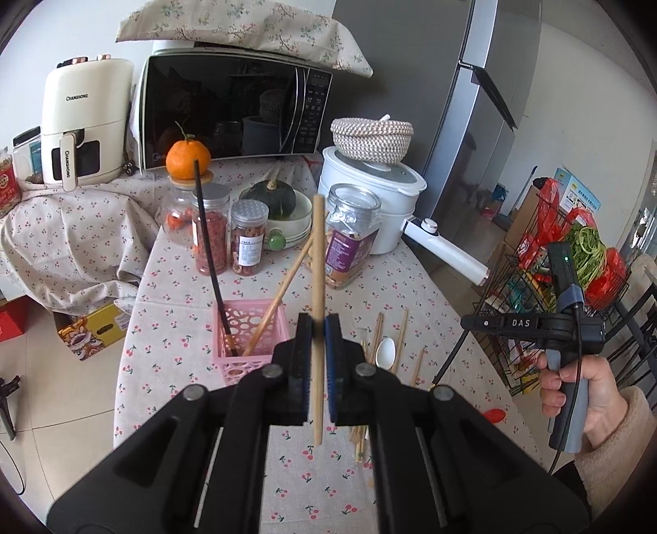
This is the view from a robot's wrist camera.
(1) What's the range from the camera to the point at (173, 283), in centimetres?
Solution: 36.7 cm.
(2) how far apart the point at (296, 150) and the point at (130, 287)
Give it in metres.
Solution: Just about 0.549 m.
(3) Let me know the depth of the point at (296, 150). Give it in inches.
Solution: Roughly 24.3 in.
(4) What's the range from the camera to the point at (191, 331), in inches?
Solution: 12.3 in, roughly.
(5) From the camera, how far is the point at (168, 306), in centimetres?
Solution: Close to 33.1 cm.
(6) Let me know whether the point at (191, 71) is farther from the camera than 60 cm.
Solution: nope
